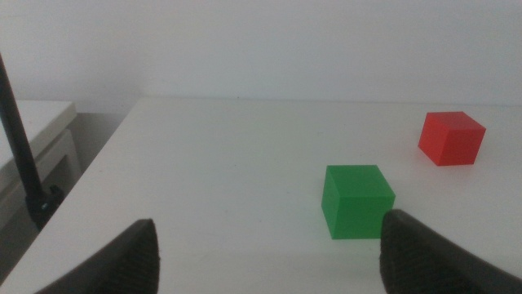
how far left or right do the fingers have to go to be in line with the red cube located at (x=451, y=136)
Right by 0.233 metres

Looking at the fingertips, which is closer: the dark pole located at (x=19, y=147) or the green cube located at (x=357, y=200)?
The green cube

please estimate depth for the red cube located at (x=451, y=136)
Approximately 0.460 metres

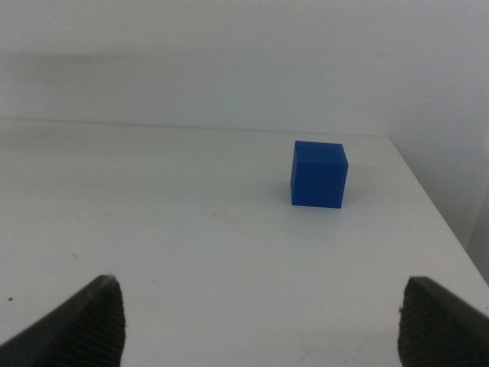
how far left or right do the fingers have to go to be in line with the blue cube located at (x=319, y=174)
Right by 0.071 metres

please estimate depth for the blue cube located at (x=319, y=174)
Approximately 0.450 metres

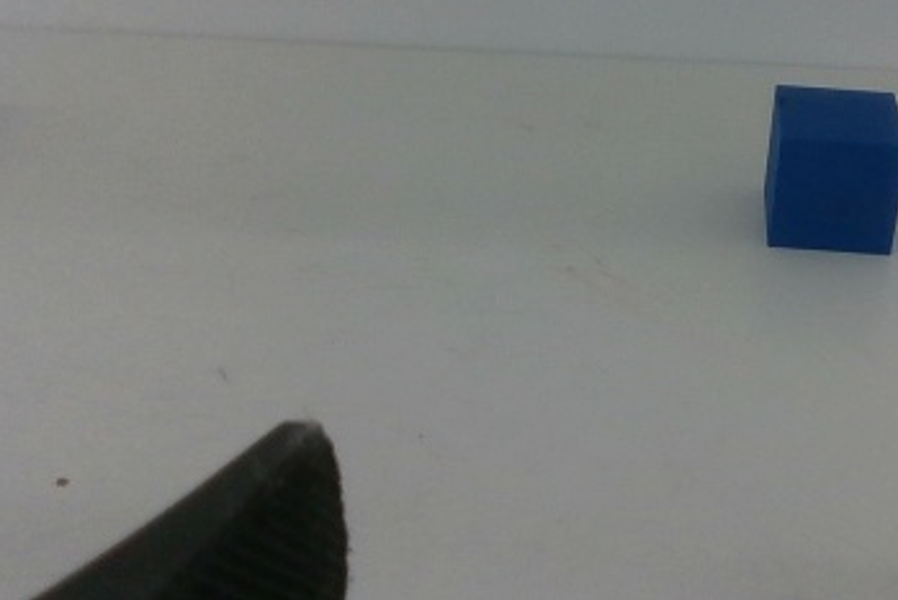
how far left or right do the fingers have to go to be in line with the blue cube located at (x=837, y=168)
Right by 0.071 metres

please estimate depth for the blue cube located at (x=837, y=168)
Approximately 0.451 metres

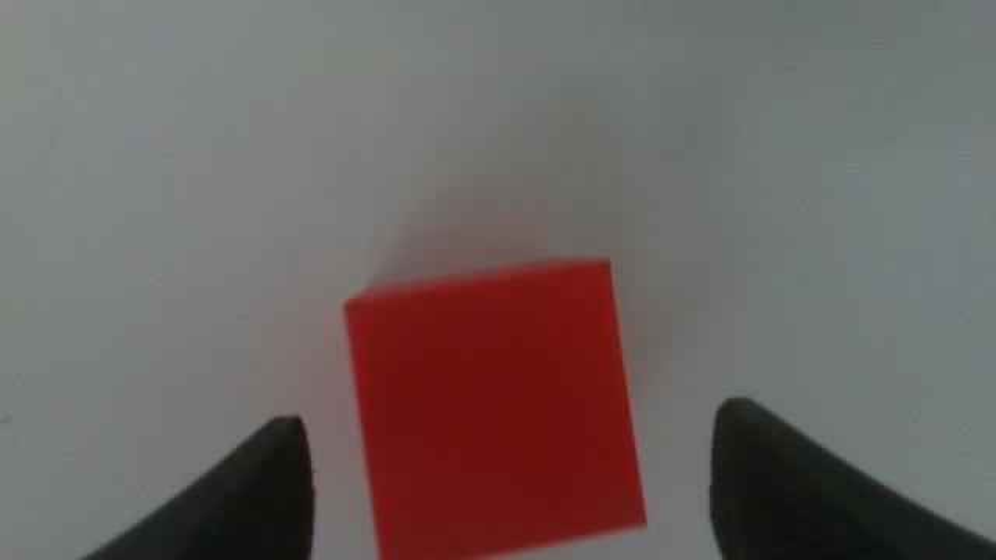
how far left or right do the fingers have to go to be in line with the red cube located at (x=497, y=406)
Left by 0.005 metres

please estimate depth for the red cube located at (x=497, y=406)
Approximately 0.140 metres

